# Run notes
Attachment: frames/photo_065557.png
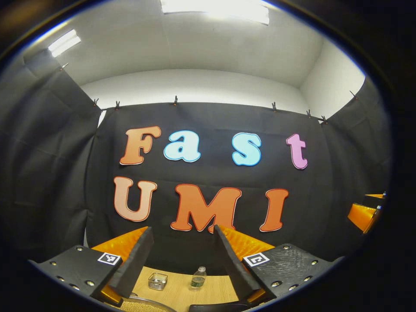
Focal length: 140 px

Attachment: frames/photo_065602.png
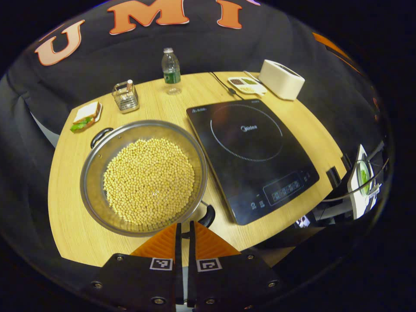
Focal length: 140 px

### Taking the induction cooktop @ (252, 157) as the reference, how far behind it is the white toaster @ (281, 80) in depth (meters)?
The range offset of the white toaster @ (281, 80) beyond the induction cooktop @ (252, 157) is 0.16 m.

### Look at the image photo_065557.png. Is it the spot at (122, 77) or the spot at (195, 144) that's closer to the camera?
Of the spot at (122, 77) and the spot at (195, 144), the shallower in depth is the spot at (195, 144).

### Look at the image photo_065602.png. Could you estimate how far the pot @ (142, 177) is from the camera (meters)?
The range from the camera to the pot @ (142, 177) is 0.27 m.

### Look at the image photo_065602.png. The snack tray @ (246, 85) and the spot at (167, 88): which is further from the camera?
Of the snack tray @ (246, 85) and the spot at (167, 88), the camera is farther from the snack tray @ (246, 85).

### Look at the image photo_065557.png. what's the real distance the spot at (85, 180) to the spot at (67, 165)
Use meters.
The estimated distance from the spot at (67, 165) to the spot at (85, 180) is 0.17 m.

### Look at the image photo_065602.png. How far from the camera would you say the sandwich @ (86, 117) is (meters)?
As far as I can tell, the sandwich @ (86, 117) is 0.35 m from the camera.

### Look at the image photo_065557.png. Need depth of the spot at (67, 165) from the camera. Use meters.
The camera sees the spot at (67, 165) at a depth of 0.51 m.

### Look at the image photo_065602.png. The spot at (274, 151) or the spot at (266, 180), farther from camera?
Checking the spot at (274, 151) against the spot at (266, 180), the farther from the camera turns out to be the spot at (274, 151).

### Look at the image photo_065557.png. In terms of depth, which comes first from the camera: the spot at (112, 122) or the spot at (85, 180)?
From the camera's viewpoint, the closer of the spot at (112, 122) and the spot at (85, 180) is the spot at (85, 180).

